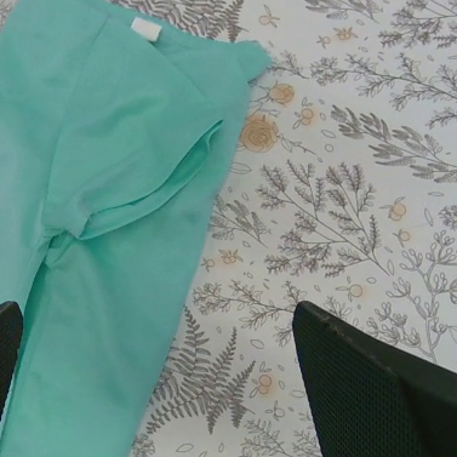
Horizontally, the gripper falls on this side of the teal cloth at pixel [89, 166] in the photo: right
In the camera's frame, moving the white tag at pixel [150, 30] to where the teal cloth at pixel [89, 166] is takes 0.046 metres left, 0.116 metres down and 0.026 metres back.
